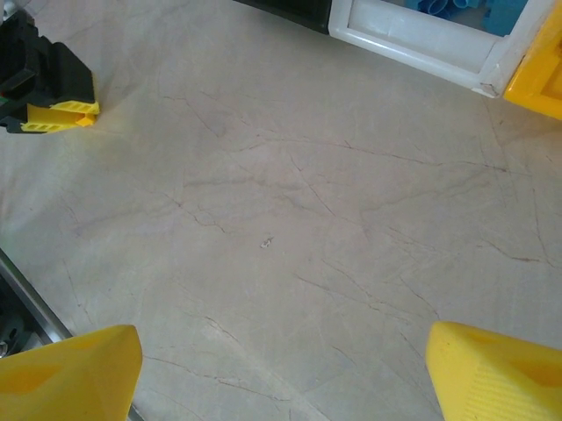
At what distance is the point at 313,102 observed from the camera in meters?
0.27

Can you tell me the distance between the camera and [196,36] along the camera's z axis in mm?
335

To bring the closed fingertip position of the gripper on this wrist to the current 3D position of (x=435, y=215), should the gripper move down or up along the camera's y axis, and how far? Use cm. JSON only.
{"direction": "up", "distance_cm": 3.3}

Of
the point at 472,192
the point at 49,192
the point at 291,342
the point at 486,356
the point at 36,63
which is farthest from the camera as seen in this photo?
the point at 49,192

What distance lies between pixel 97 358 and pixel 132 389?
0.02m

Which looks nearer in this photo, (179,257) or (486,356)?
(486,356)

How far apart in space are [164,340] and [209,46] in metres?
0.27

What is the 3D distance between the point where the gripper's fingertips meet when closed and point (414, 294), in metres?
0.14

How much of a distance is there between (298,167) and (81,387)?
21.0 cm

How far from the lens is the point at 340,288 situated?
0.744 ft

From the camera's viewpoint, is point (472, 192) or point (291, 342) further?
point (291, 342)

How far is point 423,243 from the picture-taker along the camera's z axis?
21.4 cm

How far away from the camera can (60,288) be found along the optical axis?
324 mm

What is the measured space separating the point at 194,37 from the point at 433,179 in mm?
261

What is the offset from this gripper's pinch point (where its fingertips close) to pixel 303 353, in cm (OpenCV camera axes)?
(1.6, 5.8, 13.3)

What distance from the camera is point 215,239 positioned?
10.70 inches

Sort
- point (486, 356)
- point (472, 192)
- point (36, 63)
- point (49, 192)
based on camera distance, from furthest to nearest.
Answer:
point (49, 192) > point (36, 63) > point (472, 192) > point (486, 356)

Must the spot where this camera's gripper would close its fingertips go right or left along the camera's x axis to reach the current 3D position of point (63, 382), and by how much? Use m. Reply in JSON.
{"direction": "left", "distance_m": 0.041}

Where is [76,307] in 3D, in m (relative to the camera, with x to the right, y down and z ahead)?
(-0.182, 0.087, 0.311)

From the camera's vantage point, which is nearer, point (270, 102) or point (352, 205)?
point (352, 205)

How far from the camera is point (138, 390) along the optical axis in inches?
10.49

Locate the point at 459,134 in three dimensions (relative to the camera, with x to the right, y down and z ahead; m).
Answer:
(0.118, -0.050, 0.220)

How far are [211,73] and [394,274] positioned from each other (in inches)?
9.29

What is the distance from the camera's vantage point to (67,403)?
6.3 cm

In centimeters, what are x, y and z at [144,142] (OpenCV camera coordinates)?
(-12.6, -6.6, 32.7)

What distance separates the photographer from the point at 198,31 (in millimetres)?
335

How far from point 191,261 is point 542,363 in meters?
0.24
